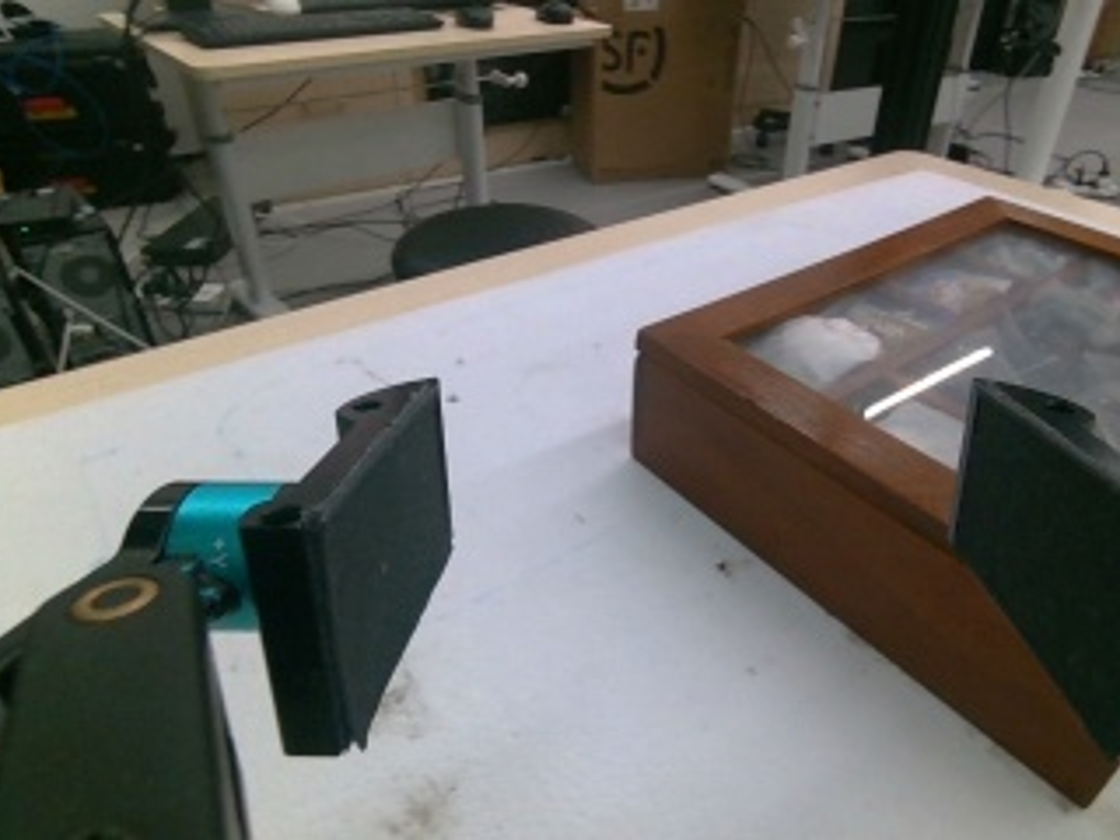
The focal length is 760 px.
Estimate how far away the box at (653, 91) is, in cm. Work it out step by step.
Real size ≈ 57.8 cm
Edges: (572, 91), (733, 91)
Size in the image = 733 − 572 = 161 px
Distance = focal length × real size / size in the image = 760 × 57.8 / 161 = 272.8 cm
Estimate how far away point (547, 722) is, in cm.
22.0
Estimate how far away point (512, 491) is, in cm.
30.3
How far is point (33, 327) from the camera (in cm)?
126.4
